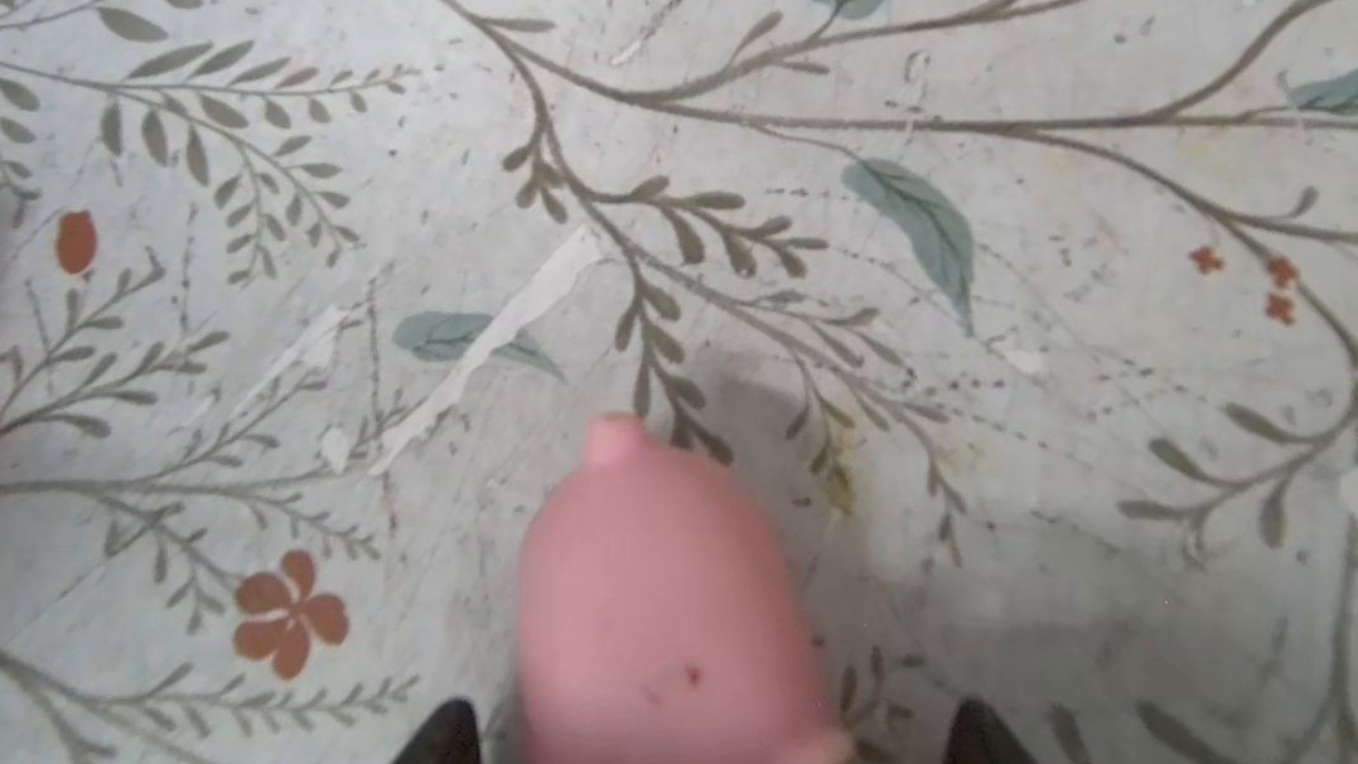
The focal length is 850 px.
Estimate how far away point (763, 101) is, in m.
0.128
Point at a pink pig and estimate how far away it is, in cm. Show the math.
Pixel: (686, 741)
Endpoints: (521, 680), (826, 705)
Apparent size = √((826 - 521)² + (705 - 680)²) = 306 px
Physical size ≈ 3.0 cm
Depth = focal length × physical size / apparent size = 850 × 3.0 / 306 = 8.3 cm
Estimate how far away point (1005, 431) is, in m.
0.111
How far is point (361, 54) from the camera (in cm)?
13.4
